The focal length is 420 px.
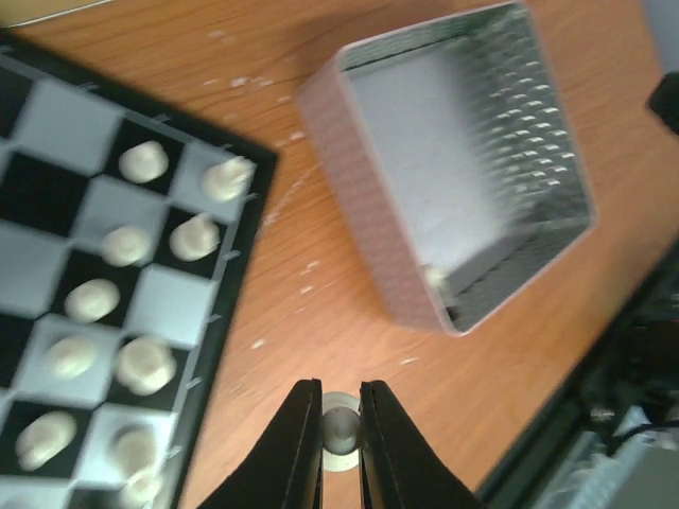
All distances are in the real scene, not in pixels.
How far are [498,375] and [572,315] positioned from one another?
10.7 centimetres

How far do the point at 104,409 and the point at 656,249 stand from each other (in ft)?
1.726

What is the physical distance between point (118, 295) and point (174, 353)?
0.036 metres

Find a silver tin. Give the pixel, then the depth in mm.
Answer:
[361, 202], 237 mm

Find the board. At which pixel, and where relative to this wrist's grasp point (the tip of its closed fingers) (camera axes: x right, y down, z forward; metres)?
(64,191), offset (-0.117, -0.062, 0.079)

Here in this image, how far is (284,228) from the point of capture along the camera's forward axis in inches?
9.46

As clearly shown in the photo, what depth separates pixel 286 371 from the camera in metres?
0.236

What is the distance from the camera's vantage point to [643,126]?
0.446m

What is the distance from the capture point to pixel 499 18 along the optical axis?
29.5cm

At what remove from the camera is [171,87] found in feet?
0.702

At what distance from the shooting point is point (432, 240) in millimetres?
289

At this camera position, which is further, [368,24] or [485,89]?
[485,89]

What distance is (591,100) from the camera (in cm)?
40.0

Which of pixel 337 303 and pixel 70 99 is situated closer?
pixel 70 99

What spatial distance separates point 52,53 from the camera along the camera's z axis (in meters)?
0.176

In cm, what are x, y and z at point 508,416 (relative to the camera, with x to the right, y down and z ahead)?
(13.4, 12.5, 32.1)

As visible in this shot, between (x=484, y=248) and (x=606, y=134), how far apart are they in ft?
0.711

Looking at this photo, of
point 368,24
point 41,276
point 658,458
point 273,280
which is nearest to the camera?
point 41,276

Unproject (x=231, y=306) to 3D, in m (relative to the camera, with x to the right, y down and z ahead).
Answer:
(-0.052, 0.025, 0.206)
